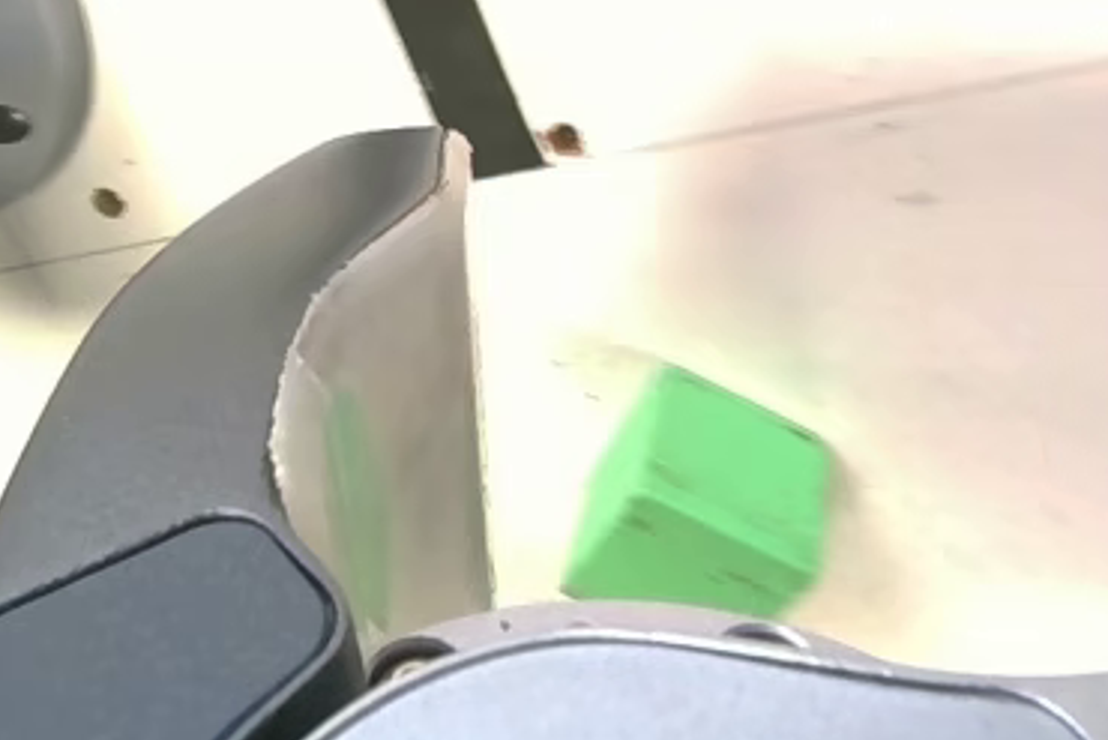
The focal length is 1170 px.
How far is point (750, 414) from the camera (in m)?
0.255
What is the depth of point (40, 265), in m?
0.301
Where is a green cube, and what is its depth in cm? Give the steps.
Location: (708, 489)
Edge pixels: (593, 474), (825, 534)
Apparent span = sqrt((825 - 593)^2 + (534 - 474)^2) = 240 px
Real span ≈ 5.0 cm
Distance = focal length * real span / apparent span = 1170 * 5.0 / 240 = 24.4 cm
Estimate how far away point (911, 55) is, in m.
0.205
